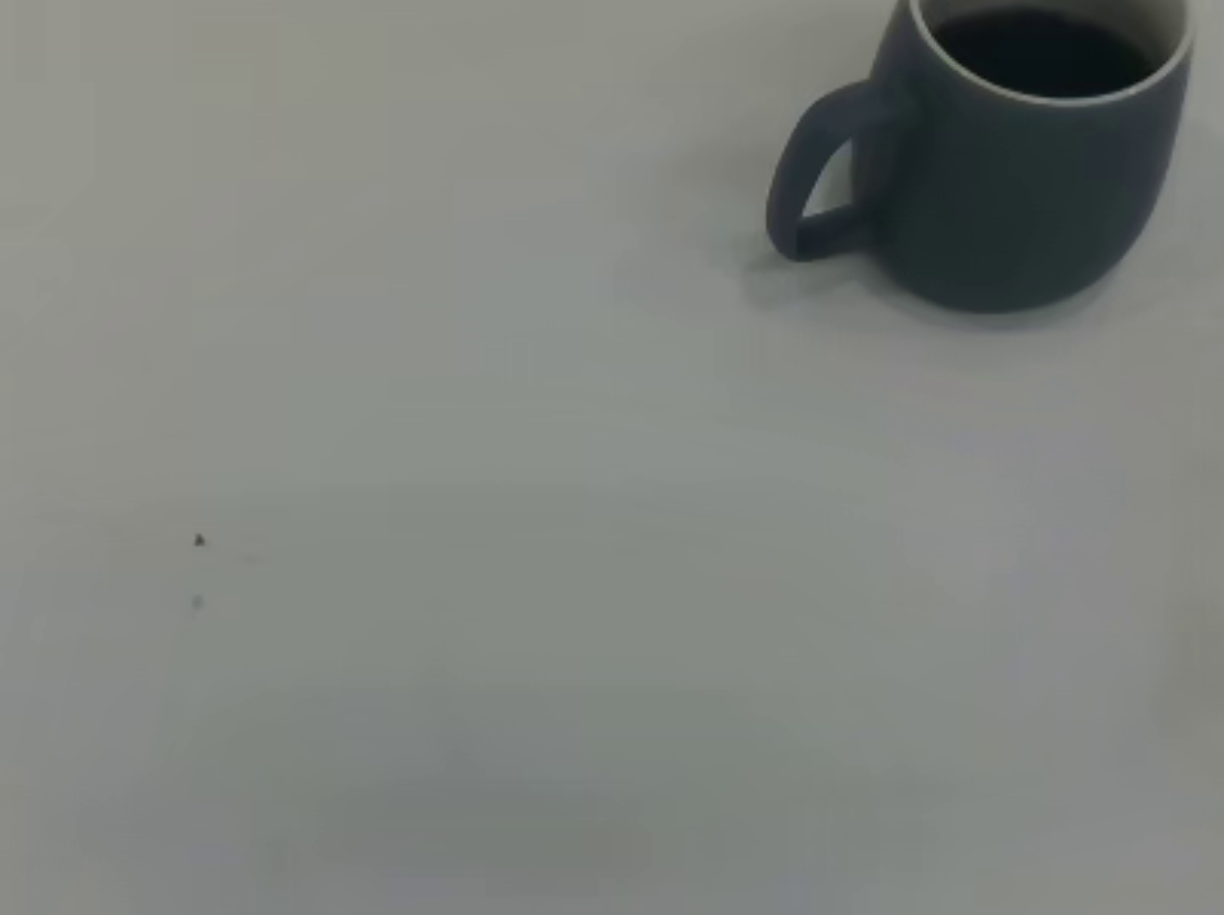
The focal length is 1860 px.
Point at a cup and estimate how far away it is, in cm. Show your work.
Pixel: (1014, 120)
Opposite edges: (785, 149), (1170, 149)
Size in pixels = 1170 - 785 = 385 px
Real size: about 11.1 cm
Depth = focal length * real size / size in pixels = 1860 * 11.1 / 385 = 53.6 cm
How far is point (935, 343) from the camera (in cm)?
58.3
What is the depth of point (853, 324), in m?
0.586
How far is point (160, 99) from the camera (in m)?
0.622
